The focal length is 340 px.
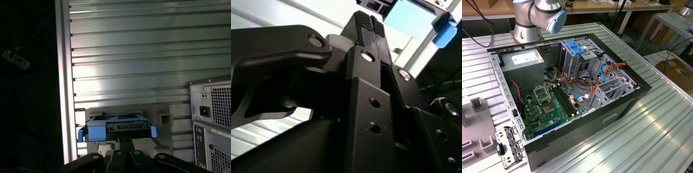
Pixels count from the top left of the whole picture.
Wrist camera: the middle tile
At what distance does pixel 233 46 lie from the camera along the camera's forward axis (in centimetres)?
9.1

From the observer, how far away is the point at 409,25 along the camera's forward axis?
0.688 ft

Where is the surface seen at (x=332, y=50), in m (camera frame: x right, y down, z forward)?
(-0.005, -0.014, 0.129)

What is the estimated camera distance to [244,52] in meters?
0.092

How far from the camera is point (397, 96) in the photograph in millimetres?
117

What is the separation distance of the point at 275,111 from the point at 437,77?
1.398m

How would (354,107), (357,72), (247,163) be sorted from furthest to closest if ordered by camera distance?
(357,72)
(354,107)
(247,163)

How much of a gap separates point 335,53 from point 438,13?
0.348 ft

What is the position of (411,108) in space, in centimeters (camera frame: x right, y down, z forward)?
(2.0, 0.7, 10.7)

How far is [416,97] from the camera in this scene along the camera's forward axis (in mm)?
120

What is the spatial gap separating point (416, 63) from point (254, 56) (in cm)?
34.3

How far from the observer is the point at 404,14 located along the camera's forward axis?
20.5 centimetres

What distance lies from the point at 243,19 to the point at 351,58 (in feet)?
0.994

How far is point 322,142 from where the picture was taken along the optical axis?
84 mm

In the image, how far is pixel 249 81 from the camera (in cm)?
9.5

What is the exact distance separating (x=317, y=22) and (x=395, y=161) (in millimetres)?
325

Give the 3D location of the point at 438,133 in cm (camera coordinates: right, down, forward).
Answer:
(2.6, 1.3, 9.8)

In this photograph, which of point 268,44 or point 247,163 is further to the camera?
point 268,44

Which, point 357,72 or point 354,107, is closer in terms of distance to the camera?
point 354,107

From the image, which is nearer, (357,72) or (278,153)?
(278,153)

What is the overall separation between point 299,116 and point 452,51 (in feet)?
3.375

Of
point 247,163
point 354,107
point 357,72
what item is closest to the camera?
point 247,163

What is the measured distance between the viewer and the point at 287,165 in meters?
0.074
